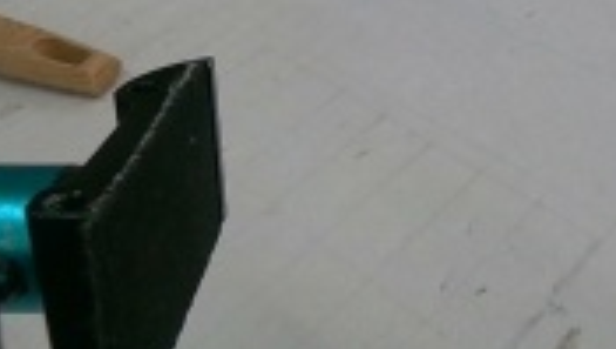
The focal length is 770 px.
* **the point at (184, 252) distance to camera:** 0.095 metres
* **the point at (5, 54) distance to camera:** 0.277 metres
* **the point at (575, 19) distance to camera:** 0.262 metres
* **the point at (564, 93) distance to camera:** 0.238 metres
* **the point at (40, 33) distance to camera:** 0.279 metres
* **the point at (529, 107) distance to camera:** 0.236 metres
